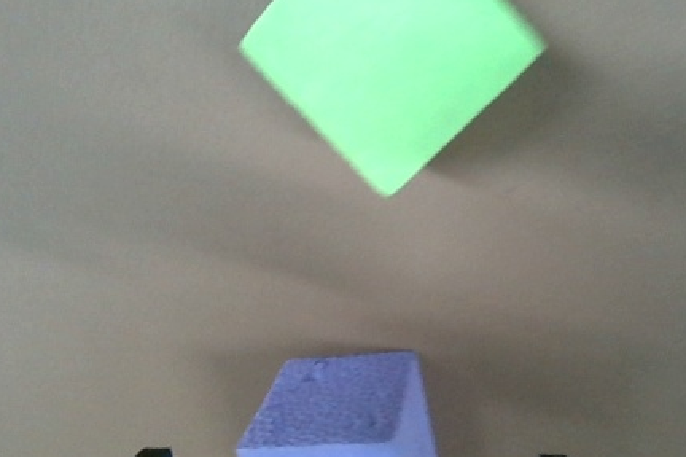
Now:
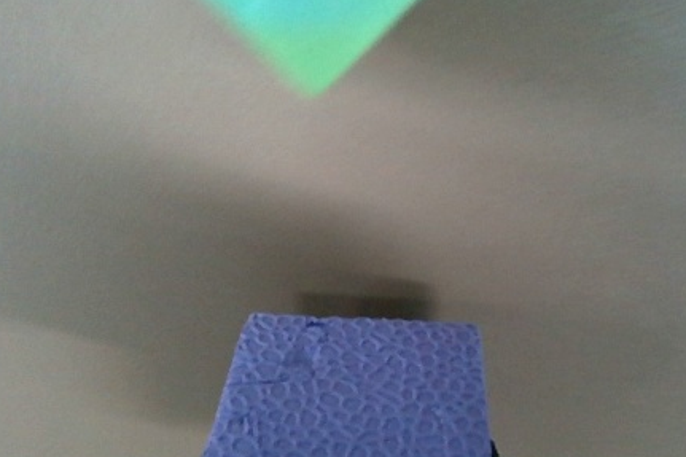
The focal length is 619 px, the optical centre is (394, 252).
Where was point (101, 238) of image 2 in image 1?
[243, 292]
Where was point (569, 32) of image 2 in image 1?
[529, 166]
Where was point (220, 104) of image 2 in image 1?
[324, 208]
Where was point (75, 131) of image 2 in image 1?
[237, 224]
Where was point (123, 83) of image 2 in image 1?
[269, 197]
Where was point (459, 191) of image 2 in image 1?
[469, 262]
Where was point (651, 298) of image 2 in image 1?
[602, 336]
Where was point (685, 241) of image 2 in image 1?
[618, 295]
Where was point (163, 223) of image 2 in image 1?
[283, 282]
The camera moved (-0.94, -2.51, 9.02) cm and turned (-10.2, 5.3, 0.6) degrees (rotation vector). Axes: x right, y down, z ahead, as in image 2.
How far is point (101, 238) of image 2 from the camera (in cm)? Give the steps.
Same point in image 1: (243, 292)
Lens distortion: small
Corrected for the turn = (243, 292) rotated by (10.2, -5.3, -0.6) degrees = (180, 183)
Shift in x = 180 − 101 = 79 px
Pixels from centre = 180 − 394 = -214 px
Depth = (focal length × move right − pixels from centre × move ahead) / shift = (619 × (-0.94) − (-214) × 9.02) / 79 = (-581.86 − (-1930.28)) / 79 = 1348.42 / 79 = 17.1 cm
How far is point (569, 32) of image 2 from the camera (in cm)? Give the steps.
Same point in image 1: (529, 166)
Lens distortion: small
Corrected for the turn = (529, 166) rotated by (10.2, -5.3, -0.6) degrees = (473, 51)
Shift in x = 473 − 569 = -96 px
Pixels from centre = 473 − 394 = 79 px
Depth = (focal length × move right − pixels from centre × move ahead) / shift = (619 × (-0.94) − 79 × 9.02) / (-96) = (-581.86 − 712.58) / (-96) = -1294.44 / (-96) = 13.5 cm
